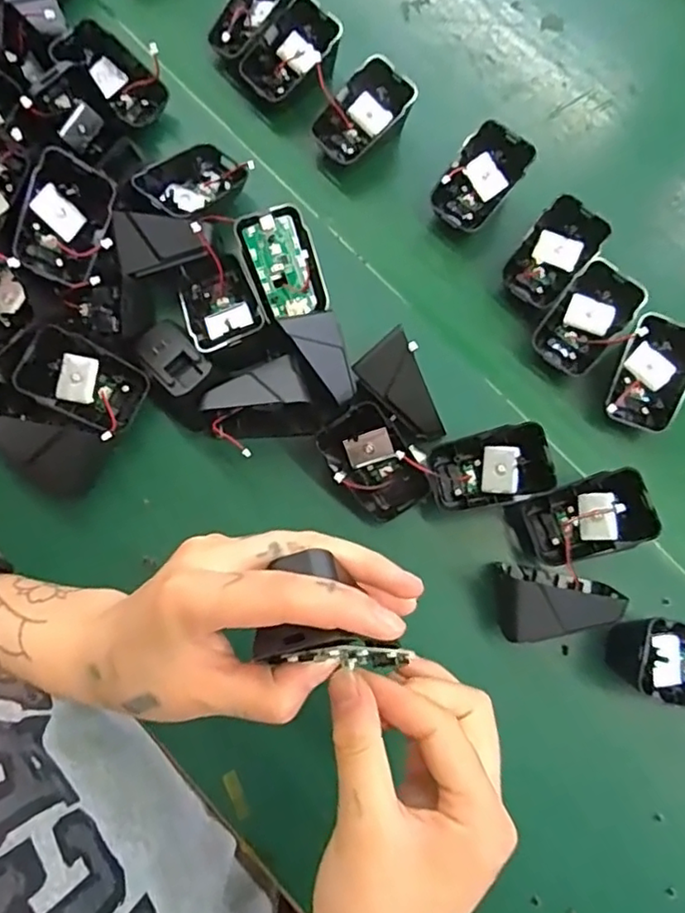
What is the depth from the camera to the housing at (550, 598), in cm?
35.4
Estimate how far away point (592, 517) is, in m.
0.346
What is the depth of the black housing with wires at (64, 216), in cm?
36.0
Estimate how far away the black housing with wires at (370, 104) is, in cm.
43.2
